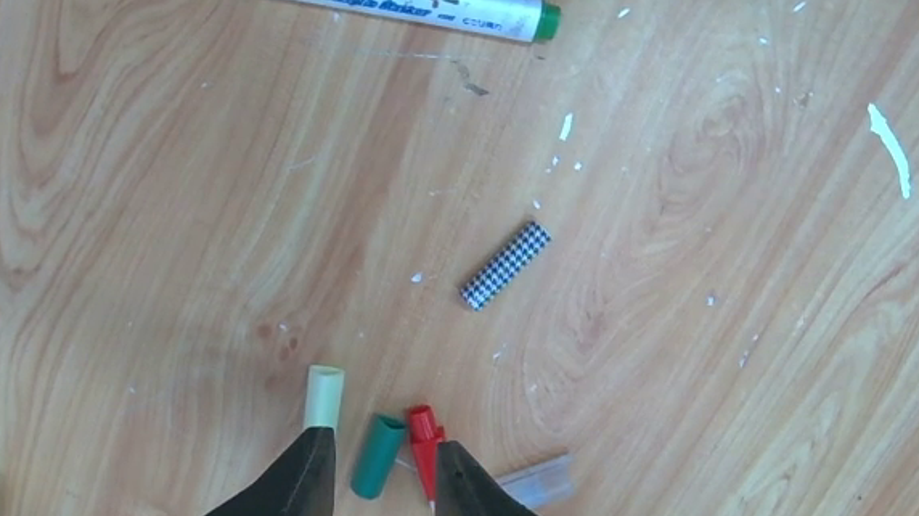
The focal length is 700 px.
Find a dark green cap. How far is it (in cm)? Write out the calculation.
Pixel: (383, 442)
Endpoints: (363, 497), (391, 418)
Apparent span = sqrt((391 - 363)^2 + (497 - 418)^2) = 84 px
Physical span ≈ 3.2 cm
Distance = focal length * physical span / apparent span = 700 * 3.2 / 84 = 26.7 cm
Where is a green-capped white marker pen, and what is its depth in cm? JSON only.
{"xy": [514, 7], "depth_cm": 21.1}
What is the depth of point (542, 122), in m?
0.229
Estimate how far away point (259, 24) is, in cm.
22.6
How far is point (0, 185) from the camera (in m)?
0.243
